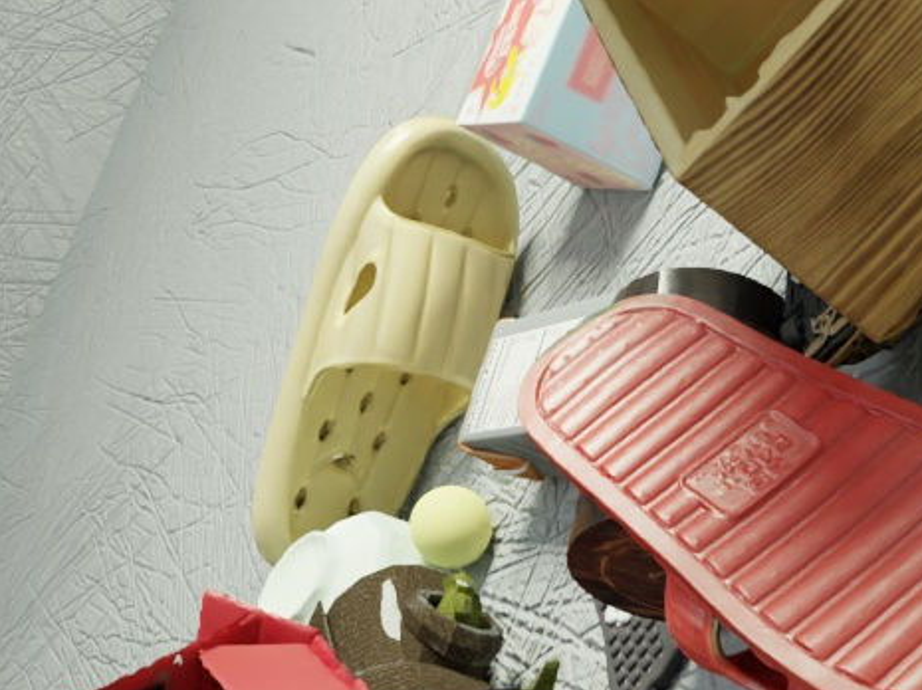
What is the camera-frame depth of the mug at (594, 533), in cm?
68.1
